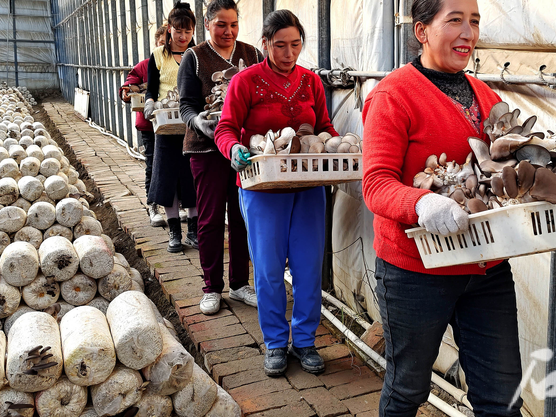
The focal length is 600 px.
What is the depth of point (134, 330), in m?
2.510
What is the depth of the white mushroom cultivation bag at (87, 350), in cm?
242.8
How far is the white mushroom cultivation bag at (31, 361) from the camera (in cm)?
237.5
